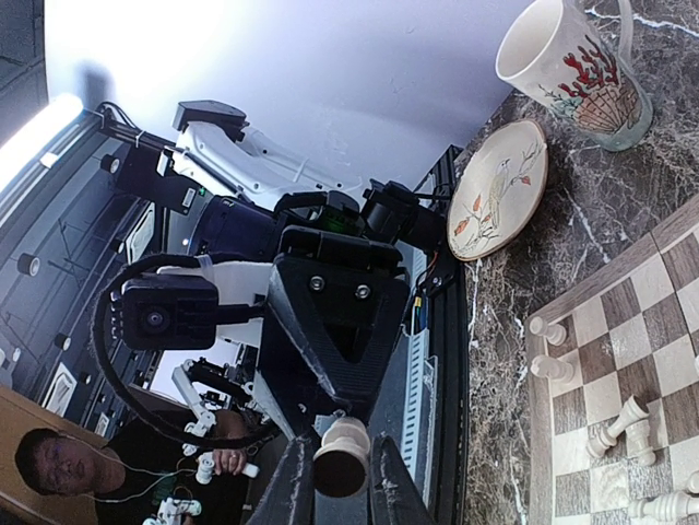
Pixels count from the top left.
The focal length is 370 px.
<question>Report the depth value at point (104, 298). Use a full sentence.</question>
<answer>The camera is separated from point (104, 298) by 15.9 centimetres.</answer>
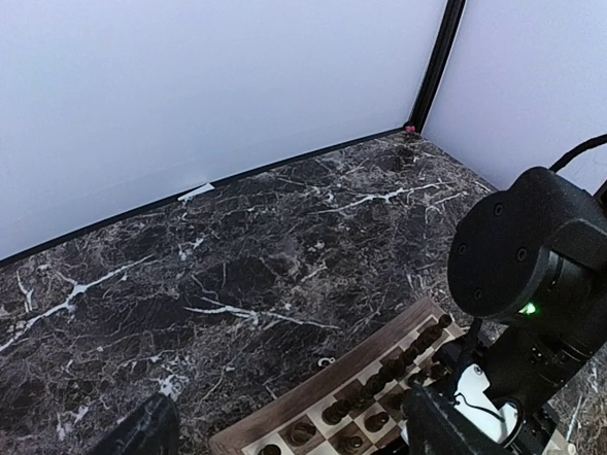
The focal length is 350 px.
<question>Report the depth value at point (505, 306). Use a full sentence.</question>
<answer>The camera is separated from point (505, 306) by 12.4 centimetres.</answer>
